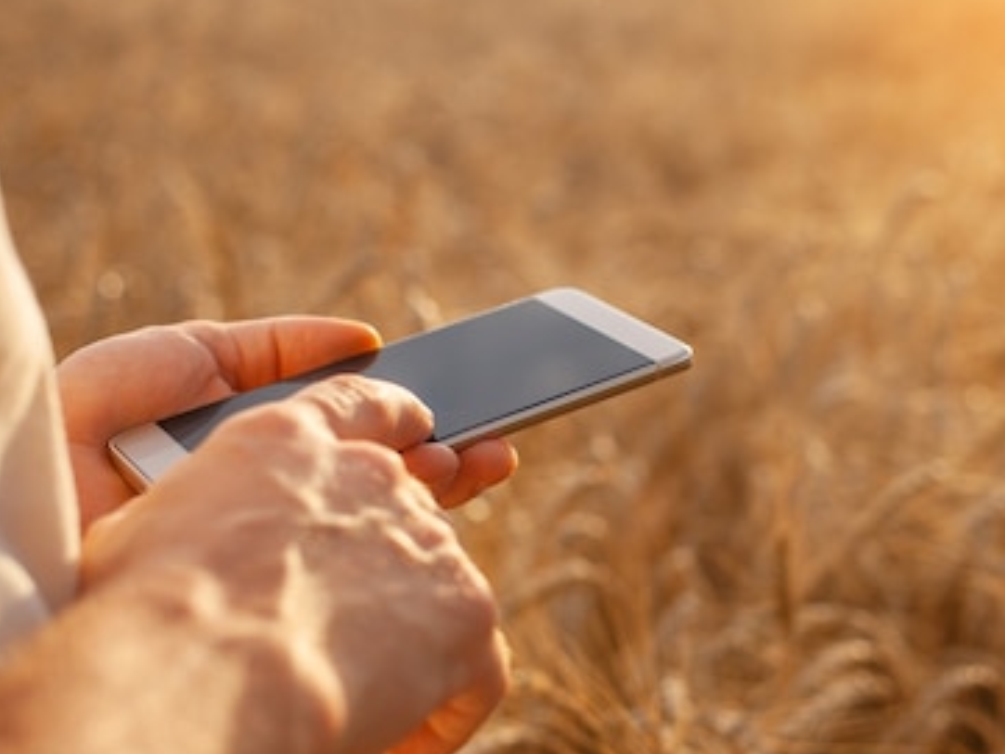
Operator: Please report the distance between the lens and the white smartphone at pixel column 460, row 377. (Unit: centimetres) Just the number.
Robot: 34.9
